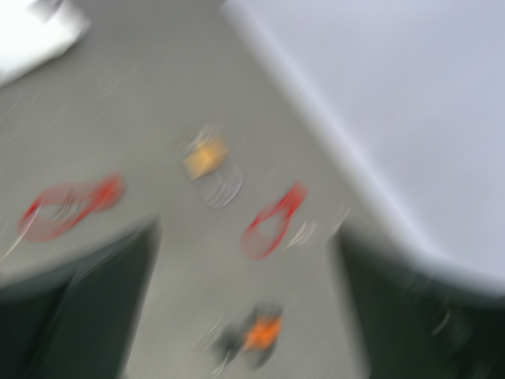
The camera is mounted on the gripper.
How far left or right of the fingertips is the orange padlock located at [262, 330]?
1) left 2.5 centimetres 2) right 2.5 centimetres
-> 2) right 2.5 centimetres
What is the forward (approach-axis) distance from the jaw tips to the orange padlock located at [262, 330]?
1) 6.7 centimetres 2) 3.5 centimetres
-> 1) 6.7 centimetres
